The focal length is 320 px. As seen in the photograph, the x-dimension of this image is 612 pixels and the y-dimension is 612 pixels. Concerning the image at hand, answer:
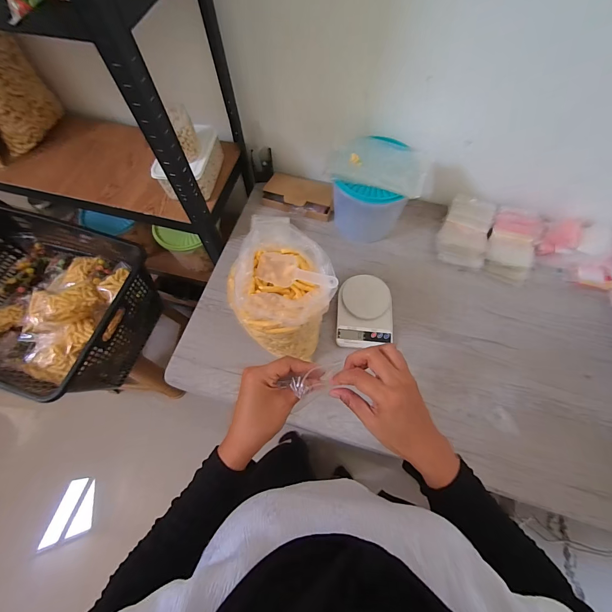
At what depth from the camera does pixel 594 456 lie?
2.186ft

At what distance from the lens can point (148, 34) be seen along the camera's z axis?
59.4 centimetres

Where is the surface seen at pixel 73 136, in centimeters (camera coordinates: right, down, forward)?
(-69.5, -50.7, 90.4)

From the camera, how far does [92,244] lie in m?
1.059

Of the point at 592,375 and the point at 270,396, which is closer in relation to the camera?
the point at 270,396

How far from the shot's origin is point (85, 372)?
2.535ft

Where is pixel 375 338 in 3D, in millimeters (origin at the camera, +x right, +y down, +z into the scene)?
(163, 75, 756)

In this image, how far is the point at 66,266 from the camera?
3.193 ft

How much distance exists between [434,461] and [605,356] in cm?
68.9

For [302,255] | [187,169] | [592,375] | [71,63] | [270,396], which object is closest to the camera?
[270,396]

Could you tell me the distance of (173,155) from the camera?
0.601 metres

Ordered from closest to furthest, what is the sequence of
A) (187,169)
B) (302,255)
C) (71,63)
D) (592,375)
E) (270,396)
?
1. (270,396)
2. (302,255)
3. (187,169)
4. (592,375)
5. (71,63)

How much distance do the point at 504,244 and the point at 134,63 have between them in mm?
865

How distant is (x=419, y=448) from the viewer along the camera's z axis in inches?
13.81

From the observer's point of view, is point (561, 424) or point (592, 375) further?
point (592, 375)

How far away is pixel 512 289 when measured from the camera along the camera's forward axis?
2.626 feet

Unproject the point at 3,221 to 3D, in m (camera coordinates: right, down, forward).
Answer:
(-0.946, -0.267, 0.953)

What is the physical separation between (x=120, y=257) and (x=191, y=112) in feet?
1.952

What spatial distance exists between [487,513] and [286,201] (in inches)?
30.39

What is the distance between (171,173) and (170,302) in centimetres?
96.7

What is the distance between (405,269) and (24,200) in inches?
53.83

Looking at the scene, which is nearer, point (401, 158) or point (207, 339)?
point (401, 158)

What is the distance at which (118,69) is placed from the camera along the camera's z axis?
1.471 ft
